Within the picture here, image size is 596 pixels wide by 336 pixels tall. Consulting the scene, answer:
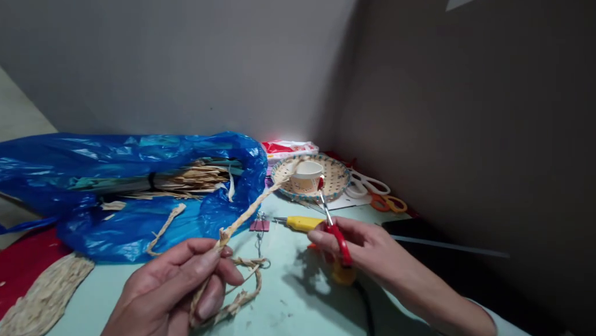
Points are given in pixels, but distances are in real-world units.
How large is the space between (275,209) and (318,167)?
0.14m

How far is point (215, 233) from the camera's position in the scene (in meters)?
0.27

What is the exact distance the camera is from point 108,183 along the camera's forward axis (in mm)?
316

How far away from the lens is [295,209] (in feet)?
1.21

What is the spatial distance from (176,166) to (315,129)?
1.392 feet

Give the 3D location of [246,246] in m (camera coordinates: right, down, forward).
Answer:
(-0.080, 0.161, 0.276)

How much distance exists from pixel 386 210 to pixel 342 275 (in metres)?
0.19

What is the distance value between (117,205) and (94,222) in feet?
0.18

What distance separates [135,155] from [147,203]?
0.13 metres

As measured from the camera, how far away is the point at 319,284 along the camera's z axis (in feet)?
0.80

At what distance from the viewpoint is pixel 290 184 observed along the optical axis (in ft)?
1.43

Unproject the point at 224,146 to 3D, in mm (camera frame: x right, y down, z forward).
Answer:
(-162, -62, 372)

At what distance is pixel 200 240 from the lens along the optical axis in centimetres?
16.2

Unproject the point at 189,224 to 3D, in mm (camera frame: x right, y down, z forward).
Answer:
(-190, 133, 295)

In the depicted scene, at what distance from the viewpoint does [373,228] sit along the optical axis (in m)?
0.21

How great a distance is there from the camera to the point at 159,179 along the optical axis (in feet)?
1.11

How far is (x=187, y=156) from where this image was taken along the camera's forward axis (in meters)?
0.34

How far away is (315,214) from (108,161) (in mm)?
394
